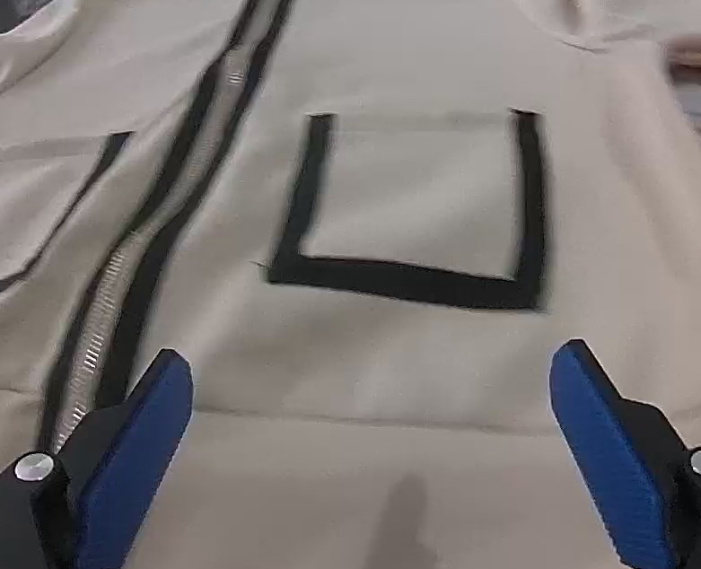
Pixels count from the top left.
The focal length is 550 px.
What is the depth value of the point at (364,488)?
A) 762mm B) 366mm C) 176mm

C

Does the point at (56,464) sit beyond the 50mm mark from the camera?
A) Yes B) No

A

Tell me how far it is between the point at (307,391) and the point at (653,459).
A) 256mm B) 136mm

B

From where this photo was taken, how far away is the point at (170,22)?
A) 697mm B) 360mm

B

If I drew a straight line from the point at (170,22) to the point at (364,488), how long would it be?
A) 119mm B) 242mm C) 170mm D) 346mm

D

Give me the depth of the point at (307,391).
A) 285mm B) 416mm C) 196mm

C

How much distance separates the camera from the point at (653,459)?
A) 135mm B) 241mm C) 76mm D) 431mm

C

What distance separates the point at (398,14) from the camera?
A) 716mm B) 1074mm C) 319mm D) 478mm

C

